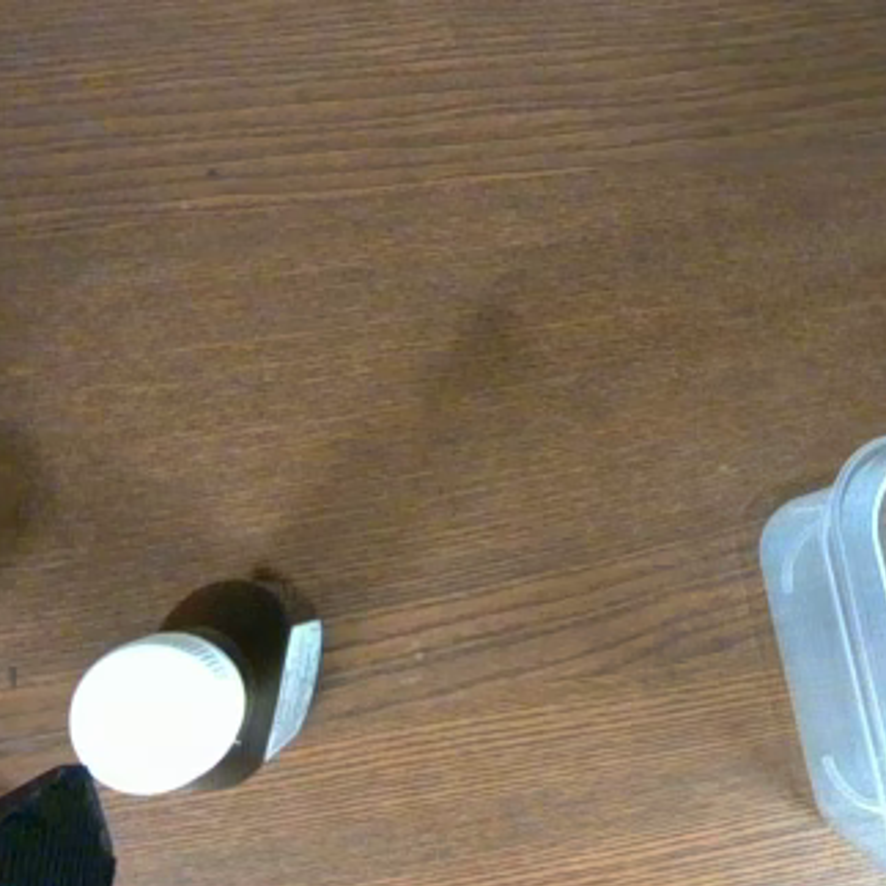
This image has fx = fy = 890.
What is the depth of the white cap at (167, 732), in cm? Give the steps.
Actual span: about 2.9 cm
Opposite edges: (124, 645), (192, 780)
Apparent span = sqrt((192 - 124)^2 + (780 - 645)^2) = 151 px
Depth = focal length * actual span / apparent span = 890 * 2.9 / 151 = 17.1 cm
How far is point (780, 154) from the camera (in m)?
0.314
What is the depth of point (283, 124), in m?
0.302
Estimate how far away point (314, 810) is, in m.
0.279
